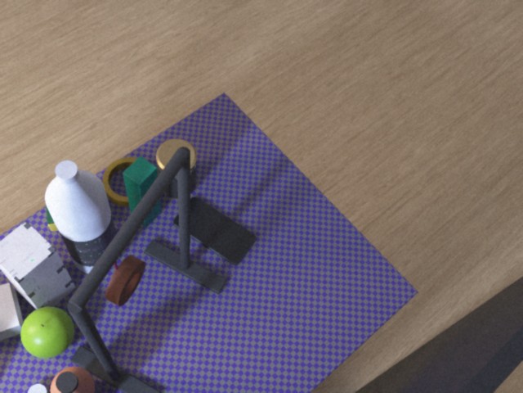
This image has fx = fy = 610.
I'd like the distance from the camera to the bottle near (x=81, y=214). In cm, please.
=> 91
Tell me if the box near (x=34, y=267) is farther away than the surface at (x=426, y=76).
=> no
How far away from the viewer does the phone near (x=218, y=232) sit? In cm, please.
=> 117
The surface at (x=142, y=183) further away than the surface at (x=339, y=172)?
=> no
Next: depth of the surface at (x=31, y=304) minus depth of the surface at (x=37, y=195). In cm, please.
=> -93
